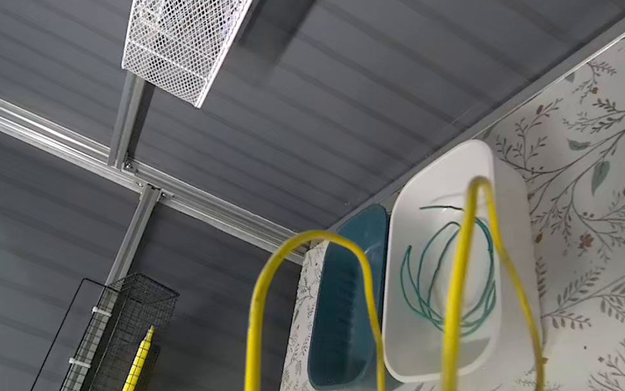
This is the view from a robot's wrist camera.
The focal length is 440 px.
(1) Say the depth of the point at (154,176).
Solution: 0.909 m
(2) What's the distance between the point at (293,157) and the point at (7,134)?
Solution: 0.585 m
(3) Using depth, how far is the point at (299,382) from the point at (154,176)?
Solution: 0.489 m
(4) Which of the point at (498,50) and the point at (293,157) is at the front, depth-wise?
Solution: The point at (498,50)
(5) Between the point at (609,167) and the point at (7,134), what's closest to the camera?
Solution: The point at (609,167)
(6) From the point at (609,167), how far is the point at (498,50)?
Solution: 0.198 m
